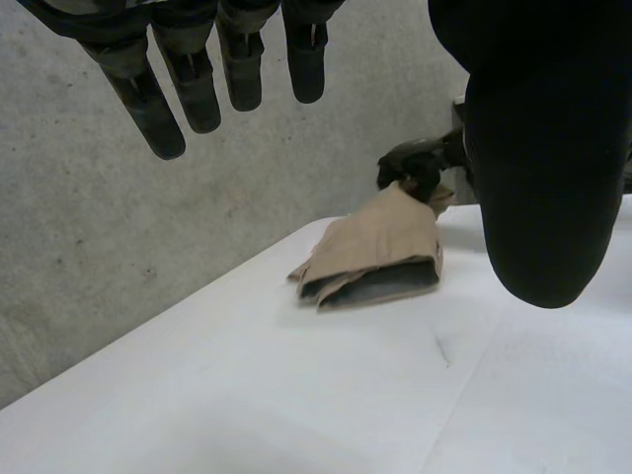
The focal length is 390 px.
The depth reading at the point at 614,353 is 30 centimeters.
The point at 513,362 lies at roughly 32 centimeters from the camera.
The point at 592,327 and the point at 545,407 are 11 centimeters apart.
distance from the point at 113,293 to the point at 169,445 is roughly 36 centimeters
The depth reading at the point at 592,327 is 33 centimeters.
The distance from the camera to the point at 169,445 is 35 centimeters.
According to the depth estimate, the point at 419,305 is 45 centimeters from the camera.
